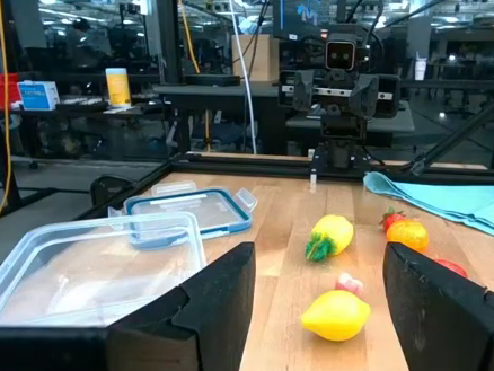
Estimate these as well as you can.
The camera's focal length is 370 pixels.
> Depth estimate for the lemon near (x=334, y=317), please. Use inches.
I'd estimate 12.4 in.
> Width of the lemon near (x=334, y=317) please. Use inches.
About 1.8 in.
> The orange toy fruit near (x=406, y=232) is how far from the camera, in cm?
46.7 cm or so.
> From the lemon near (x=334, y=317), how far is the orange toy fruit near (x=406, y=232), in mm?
I'd say 198 mm.
